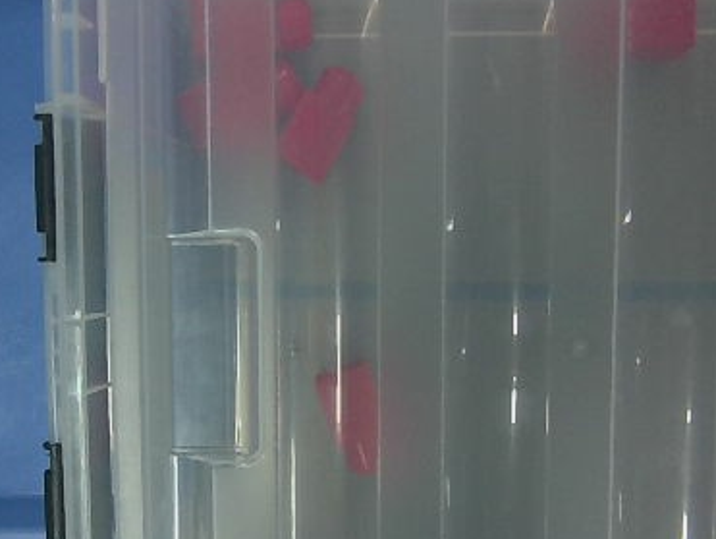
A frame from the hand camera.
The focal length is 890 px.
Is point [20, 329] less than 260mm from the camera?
No.
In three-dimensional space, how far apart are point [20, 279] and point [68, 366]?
191mm.
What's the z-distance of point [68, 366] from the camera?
312mm.
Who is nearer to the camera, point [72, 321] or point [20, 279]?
Point [72, 321].
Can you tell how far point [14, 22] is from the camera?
478mm.
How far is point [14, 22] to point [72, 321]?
238mm.
